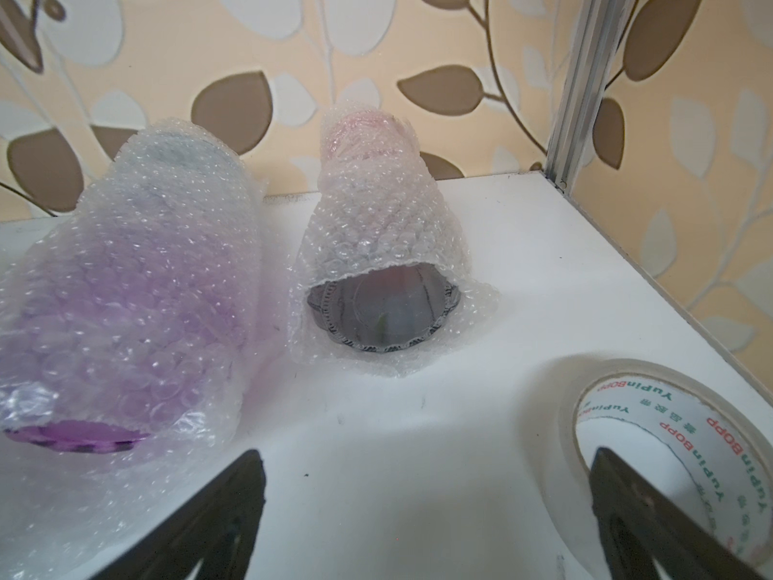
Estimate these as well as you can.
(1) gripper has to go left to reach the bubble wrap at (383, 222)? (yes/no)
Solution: Yes.
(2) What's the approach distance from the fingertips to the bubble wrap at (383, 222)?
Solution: 11.3 cm.
